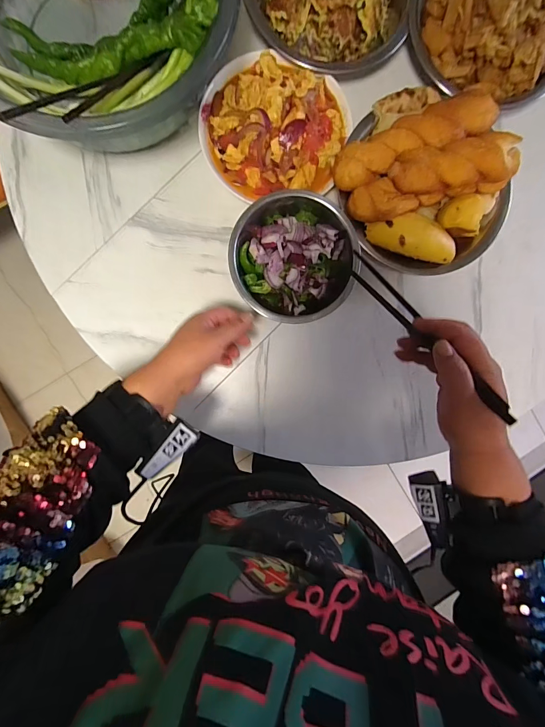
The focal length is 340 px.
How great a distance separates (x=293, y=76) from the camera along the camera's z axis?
457 millimetres

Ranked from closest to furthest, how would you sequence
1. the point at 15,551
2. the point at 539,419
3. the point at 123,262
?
the point at 15,551 < the point at 123,262 < the point at 539,419

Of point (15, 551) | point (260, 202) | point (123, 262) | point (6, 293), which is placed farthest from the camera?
point (6, 293)

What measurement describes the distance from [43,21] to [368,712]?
30.66 inches

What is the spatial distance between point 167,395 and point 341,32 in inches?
20.71

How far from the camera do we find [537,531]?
28.9cm

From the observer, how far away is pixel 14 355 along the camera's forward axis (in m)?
1.237

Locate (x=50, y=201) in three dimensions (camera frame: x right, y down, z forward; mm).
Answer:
(-305, -223, 472)

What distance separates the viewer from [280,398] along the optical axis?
50.8cm

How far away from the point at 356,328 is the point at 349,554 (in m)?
0.310

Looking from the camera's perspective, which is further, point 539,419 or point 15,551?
point 539,419

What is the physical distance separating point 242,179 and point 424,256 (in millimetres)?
261

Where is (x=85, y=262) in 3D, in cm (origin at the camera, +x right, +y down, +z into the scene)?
(-26.1, -14.1, 48.0)

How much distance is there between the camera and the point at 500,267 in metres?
0.516

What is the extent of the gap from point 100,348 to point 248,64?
0.430 m

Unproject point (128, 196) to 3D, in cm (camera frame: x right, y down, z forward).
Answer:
(-20.0, -23.2, 47.7)

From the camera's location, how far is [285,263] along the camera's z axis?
18.29 inches

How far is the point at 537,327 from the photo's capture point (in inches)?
20.85

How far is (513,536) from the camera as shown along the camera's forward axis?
0.949 ft

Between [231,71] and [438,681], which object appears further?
[231,71]

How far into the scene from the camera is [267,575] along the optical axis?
217 mm

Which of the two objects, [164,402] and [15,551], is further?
[164,402]

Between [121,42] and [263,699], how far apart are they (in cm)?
61.0
